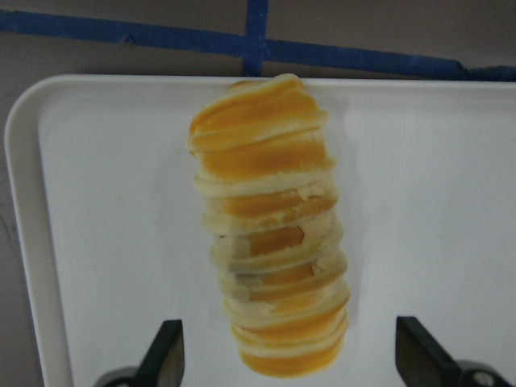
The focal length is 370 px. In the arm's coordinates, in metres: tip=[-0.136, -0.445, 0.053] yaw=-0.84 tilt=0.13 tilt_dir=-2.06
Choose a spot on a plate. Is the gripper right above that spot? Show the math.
Plate: pixel (115, 239)
Spot straight below the gripper: (284, 313)
Offset right in the picture ≈ -0.088 m
Offset up in the picture ≈ 0.024 m
Picture right, in the arm's axes = (cos(yaw), sin(yaw)) = (cos(-0.84), sin(-0.84)) = (0.667, -0.745)
Picture up, in the arm's axes = (-sin(yaw), cos(yaw)) = (0.745, 0.667)
Move = offset right * picture right + offset up * picture up = -0.088 * (0.667, -0.745) + 0.024 * (0.745, 0.667) = (-0.041, 0.082) m
Target = tip + move = (-0.136, -0.445) + (-0.041, 0.082) = (-0.177, -0.363) m
Distance to move = sqrt((-0.041)^2 + 0.082^2) = 0.092 m
Lined up (within 0.02 m)? 0.092 >= 0.02, so no
